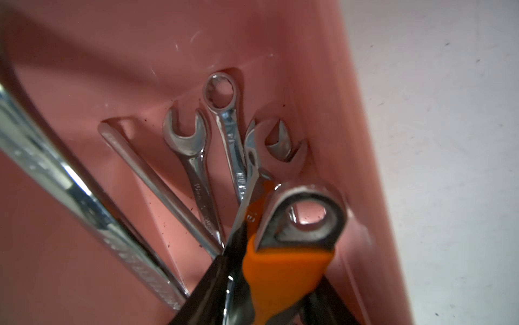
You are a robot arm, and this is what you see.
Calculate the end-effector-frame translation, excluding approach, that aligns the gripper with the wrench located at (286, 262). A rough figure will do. right 1 cm / up 3 cm
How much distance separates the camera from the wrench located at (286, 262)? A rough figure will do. about 6 cm
